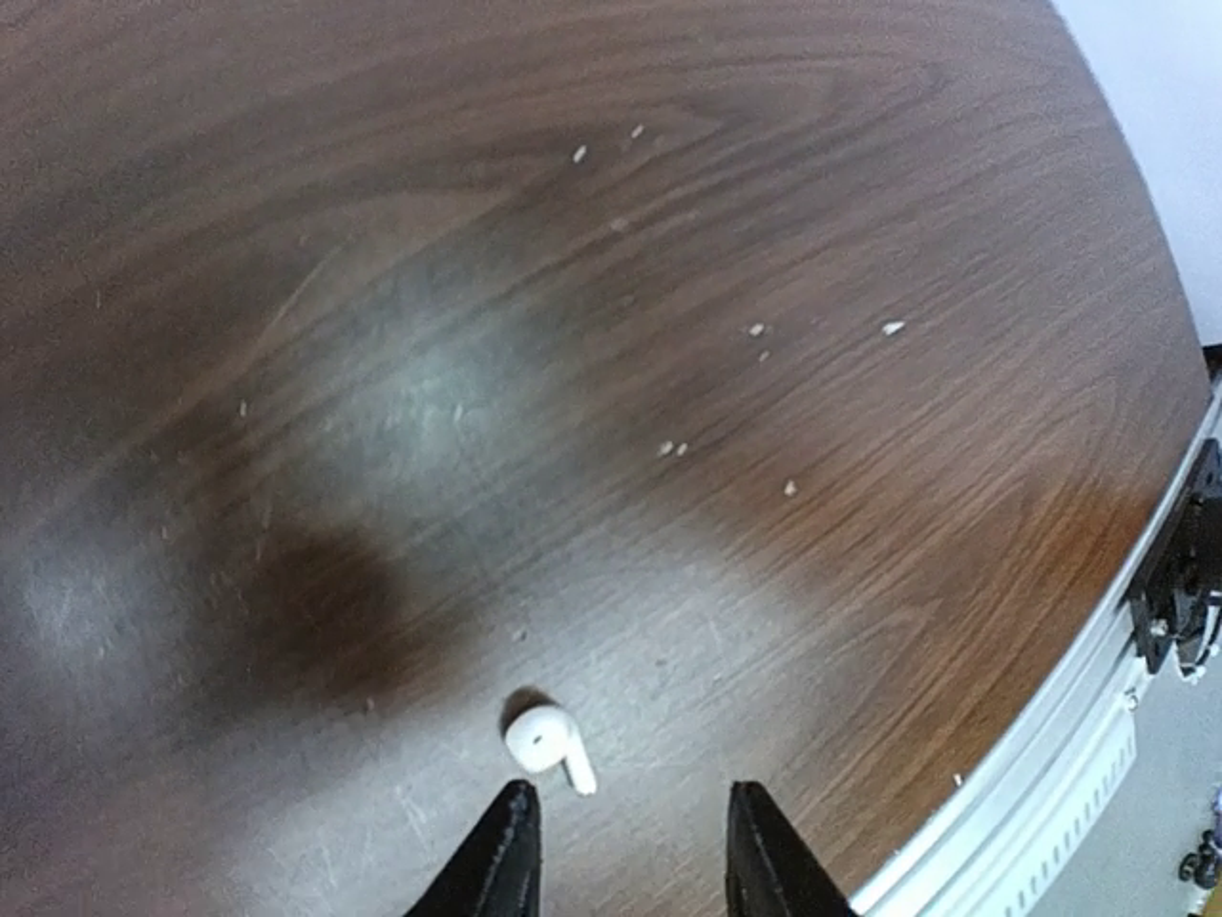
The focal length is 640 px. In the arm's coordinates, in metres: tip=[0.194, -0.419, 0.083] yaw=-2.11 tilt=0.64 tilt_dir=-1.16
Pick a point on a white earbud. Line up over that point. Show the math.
White earbud: pixel (541, 740)
Spot straight below the gripper: (525, 704)
Error right in the picture: about 0.003 m
Error up in the picture: about -0.010 m
Picture right, in the arm's axes = (cos(yaw), sin(yaw)) = (cos(-2.11), sin(-2.11)) = (-0.513, -0.858)
Picture up, in the arm's axes = (-sin(yaw), cos(yaw)) = (0.858, -0.513)
Move = error right * picture right + error up * picture up = 0.003 * (-0.513, -0.858) + (-0.010) * (0.858, -0.513) = (-0.010, 0.003) m
Goal = tip + move = (0.194, -0.419) + (-0.010, 0.003) = (0.184, -0.416) m
Distance to move = sqrt((-0.010)^2 + 0.003^2) = 0.010 m
Lined up before the move (within 0.02 m)? 0.010 < 0.02, so yes
